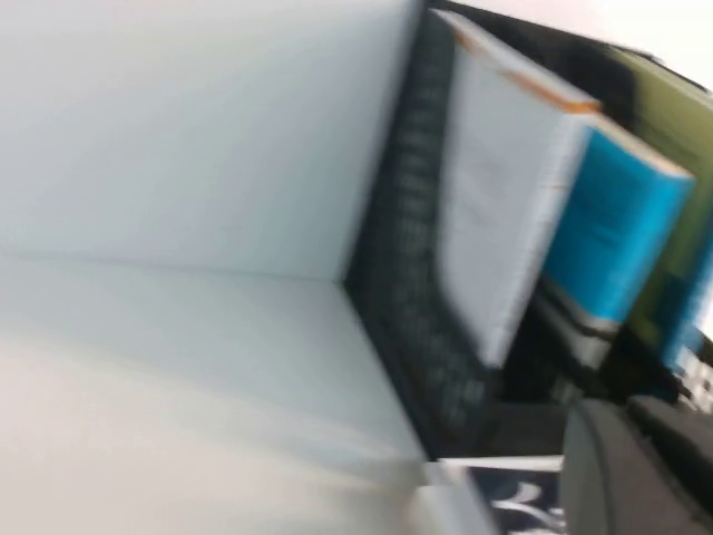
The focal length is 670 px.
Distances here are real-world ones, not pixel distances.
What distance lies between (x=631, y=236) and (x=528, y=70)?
0.413 ft

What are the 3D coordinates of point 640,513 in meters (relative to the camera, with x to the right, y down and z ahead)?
(0.032, 0.027, 0.076)

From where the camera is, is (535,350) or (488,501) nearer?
(488,501)

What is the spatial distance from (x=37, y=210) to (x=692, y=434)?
1.786 ft

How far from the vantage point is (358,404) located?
0.530m

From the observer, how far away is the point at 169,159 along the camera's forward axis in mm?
555

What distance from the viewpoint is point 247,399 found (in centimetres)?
49.7

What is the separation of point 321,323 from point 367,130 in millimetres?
177

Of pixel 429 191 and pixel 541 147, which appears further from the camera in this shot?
pixel 429 191

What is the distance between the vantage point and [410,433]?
52.0cm

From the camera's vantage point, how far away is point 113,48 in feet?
1.613

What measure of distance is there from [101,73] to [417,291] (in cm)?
28.7

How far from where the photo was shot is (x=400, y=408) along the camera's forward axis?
0.541m

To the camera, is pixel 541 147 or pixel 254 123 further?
pixel 254 123

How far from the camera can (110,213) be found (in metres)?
0.564

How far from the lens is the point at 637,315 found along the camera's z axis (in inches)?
20.66

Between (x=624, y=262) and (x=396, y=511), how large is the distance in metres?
0.224

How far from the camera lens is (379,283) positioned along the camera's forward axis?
59.4 cm

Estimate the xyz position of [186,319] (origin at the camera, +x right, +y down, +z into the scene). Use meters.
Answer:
(-0.136, 0.035, 0.555)

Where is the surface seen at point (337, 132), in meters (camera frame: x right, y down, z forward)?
(-0.013, -0.127, 0.589)

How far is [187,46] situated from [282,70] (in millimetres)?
76
